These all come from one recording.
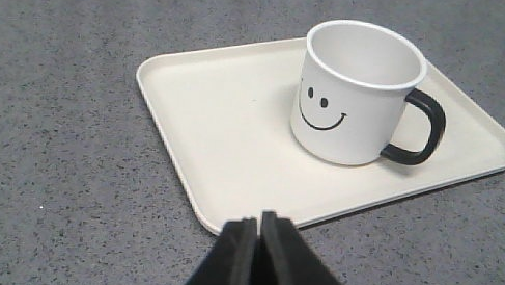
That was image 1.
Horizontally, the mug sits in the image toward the right.
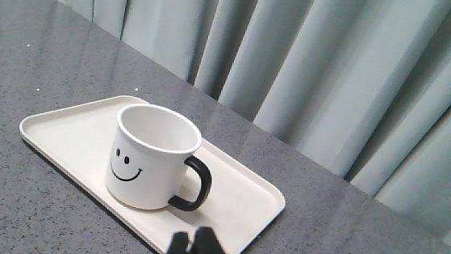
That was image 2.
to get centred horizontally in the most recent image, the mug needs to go right.
